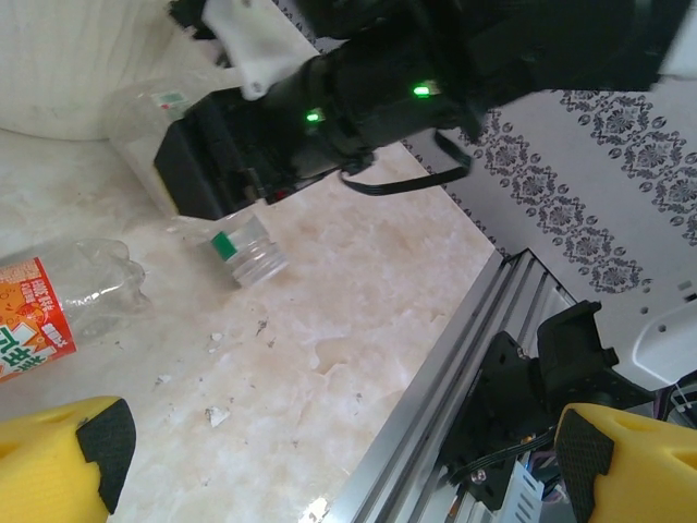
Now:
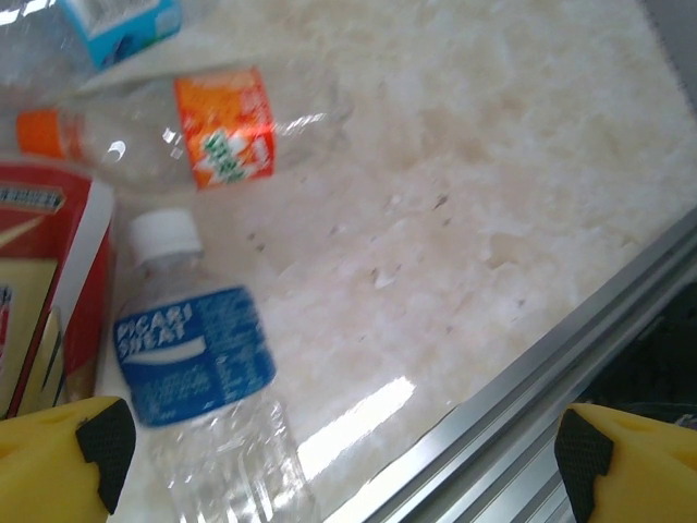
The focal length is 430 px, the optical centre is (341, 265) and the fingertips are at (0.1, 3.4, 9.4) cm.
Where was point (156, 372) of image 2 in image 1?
out of view
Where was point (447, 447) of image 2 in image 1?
out of view
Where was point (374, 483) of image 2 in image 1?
out of view
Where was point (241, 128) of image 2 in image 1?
[25, 318]
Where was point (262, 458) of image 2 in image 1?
out of view
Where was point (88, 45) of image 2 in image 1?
out of view
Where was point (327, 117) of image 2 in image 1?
[125, 282]
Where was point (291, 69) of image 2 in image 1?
[82, 247]
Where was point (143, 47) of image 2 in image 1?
out of view
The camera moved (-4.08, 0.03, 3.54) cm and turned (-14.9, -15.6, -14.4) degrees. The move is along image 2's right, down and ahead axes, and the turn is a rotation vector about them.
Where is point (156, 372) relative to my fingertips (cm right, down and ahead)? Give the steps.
Match in image 1: out of view, so can't triangulate
Estimated depth: about 16.4 cm
Right of the camera = (x - centre x) * depth / focal length = (156 - 341) * 16.4 / 430 = -7.1 cm
Down from the camera = (y - centre y) * depth / focal length = (372 - 265) * 16.4 / 430 = 4.1 cm
From the fingertips = (right, down, depth) - fingertips = (-7.1, 4.1, 16.4) - (0.1, 3.4, 9.4) = (-7.2, 0.7, 7.0) cm
Would the fingertips close on that exact spot? no
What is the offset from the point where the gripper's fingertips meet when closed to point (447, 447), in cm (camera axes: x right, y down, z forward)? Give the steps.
Match in image 1: out of view, so can't triangulate
Estimated depth: about 27.7 cm
Right of the camera = (x - centre x) * depth / focal length = (447 - 341) * 27.7 / 430 = 6.8 cm
Down from the camera = (y - centre y) * depth / focal length = (447 - 265) * 27.7 / 430 = 11.7 cm
From the fingertips = (right, down, depth) - fingertips = (6.8, 11.7, 27.7) - (0.1, 3.4, 9.4) = (6.7, 8.3, 18.3) cm
Would the fingertips close on that exact spot? no
